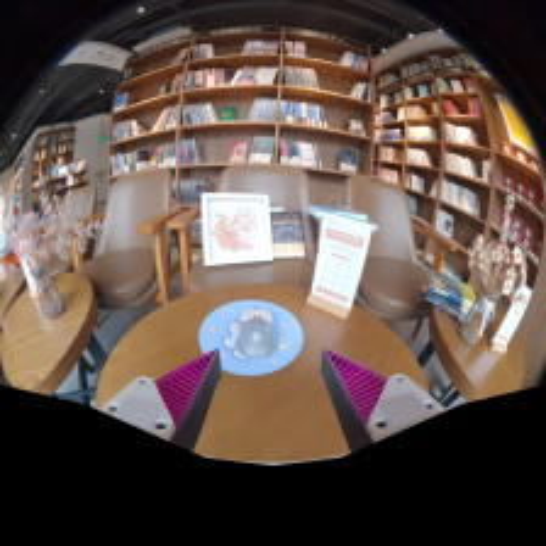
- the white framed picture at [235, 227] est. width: 0.276 meters
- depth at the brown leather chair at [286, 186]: 0.980 meters
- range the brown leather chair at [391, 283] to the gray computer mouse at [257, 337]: 0.692 meters
